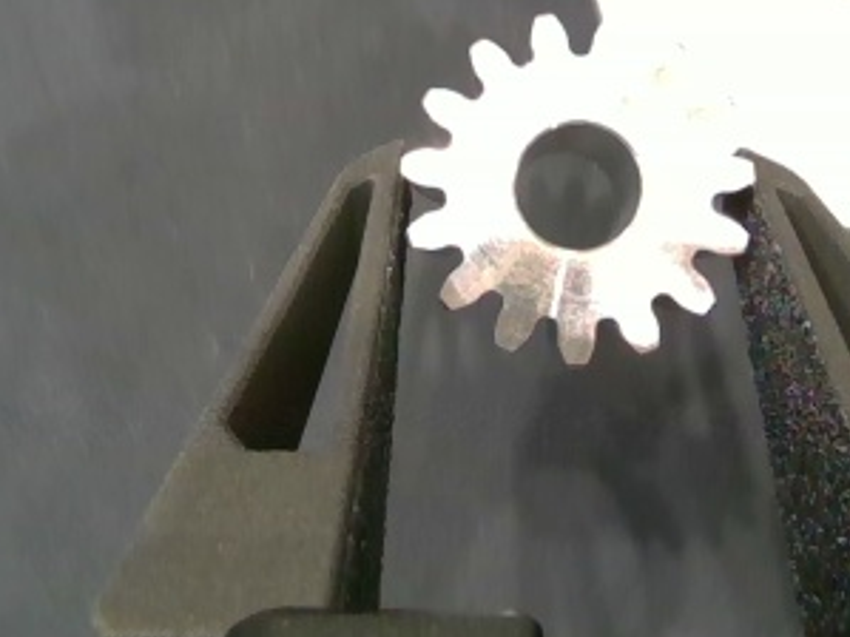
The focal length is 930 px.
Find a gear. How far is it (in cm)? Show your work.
Pixel: (598, 95)
Edge pixels: (470, 54), (653, 311)
Size in pixels = √((653 - 470)² + (311 - 54)²) = 315 px
Physical size ≈ 3.7 cm
Distance from the camera = focal length · physical size / size in pixels = 930 · 3.7 / 315 = 10.9 cm
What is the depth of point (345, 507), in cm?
7.0
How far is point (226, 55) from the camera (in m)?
0.204
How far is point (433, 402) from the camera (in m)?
0.193
